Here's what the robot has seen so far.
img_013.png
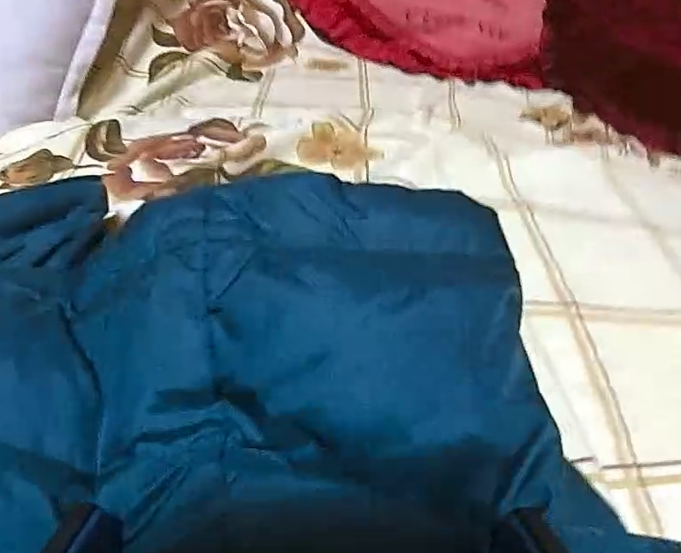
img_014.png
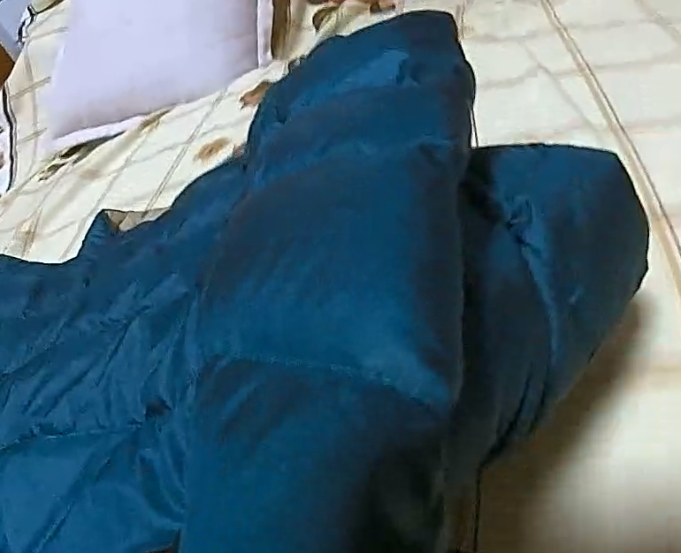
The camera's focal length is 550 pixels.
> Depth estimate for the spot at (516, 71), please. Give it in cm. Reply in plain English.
The spot at (516, 71) is at a depth of 41.3 centimetres.
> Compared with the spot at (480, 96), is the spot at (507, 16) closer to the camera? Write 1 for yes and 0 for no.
0
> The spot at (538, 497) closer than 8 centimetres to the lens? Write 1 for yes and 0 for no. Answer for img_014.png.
0
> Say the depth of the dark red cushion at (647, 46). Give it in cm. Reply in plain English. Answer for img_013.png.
The range from the camera to the dark red cushion at (647, 46) is 66.8 centimetres.
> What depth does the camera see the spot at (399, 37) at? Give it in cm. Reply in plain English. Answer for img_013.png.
From the lens, the spot at (399, 37) is about 65.8 centimetres away.
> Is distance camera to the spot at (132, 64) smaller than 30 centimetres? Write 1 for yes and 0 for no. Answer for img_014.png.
0
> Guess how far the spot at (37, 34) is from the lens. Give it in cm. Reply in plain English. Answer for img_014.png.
The camera is separated from the spot at (37, 34) by 83.7 centimetres.
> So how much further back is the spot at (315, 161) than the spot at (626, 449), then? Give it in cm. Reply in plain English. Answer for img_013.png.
Along the optical axis, the spot at (315, 161) is offset behind the spot at (626, 449) by 15.6 centimetres.
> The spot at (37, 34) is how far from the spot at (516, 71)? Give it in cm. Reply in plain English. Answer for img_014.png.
Straight-line distance, the spot at (516, 71) to the spot at (37, 34): 87.2 centimetres.
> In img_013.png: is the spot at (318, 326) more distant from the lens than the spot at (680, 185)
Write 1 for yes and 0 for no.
0
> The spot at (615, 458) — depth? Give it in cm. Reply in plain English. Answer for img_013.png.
The range from the camera to the spot at (615, 458) is 18.7 centimetres.
